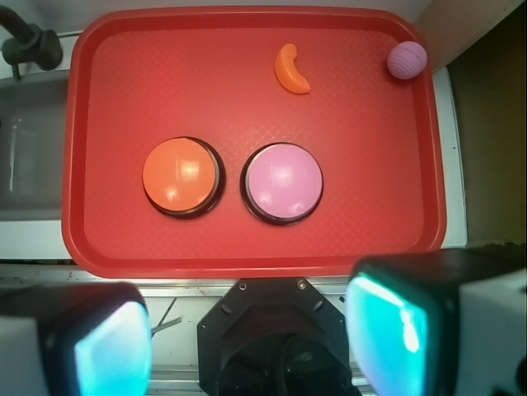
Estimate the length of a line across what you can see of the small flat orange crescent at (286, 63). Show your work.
True size ~ 5.7 cm
Edge pixels: (281, 47), (297, 94)
Apparent size = sqrt((297 - 281)**2 + (94 - 47)**2) = 50 px
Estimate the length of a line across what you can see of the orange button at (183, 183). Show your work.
True size ~ 7.7 cm
Edge pixels: (183, 138), (183, 216)
Apparent size = 216 - 138 = 78 px
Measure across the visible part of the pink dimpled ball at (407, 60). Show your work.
True size ~ 4.0 cm
Edge pixels: (407, 41), (407, 79)
Apparent size = 79 - 41 = 38 px
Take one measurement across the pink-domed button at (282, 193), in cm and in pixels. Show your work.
True size ~ 7.9 cm
Edge pixels: (282, 143), (282, 224)
Apparent size = 224 - 143 = 81 px
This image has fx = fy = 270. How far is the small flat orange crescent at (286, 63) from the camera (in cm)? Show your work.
Distance = focal length * true size / apparent size = 270 * 5.7 / 50 = 30.8 cm
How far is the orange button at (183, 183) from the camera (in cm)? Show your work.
Distance = focal length * true size / apparent size = 270 * 7.7 / 78 = 26.7 cm
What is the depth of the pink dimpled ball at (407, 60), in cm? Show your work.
Distance = focal length * true size / apparent size = 270 * 4.0 / 38 = 28.4 cm
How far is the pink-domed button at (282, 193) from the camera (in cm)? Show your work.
Distance = focal length * true size / apparent size = 270 * 7.9 / 81 = 26.3 cm
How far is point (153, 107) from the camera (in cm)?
30.3
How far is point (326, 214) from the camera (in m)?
0.289
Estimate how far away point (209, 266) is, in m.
0.278
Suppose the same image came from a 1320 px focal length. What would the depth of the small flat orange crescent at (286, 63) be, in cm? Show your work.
Distance = focal length * true size / apparent size = 1320 * 5.7 / 50 = 150.5 cm
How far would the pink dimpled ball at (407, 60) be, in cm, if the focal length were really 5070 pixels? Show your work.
Distance = focal length * true size / apparent size = 5070 * 4.0 / 38 = 533.7 cm
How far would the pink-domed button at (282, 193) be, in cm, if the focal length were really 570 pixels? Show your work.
Distance = focal length * true size / apparent size = 570 * 7.9 / 81 = 55.6 cm
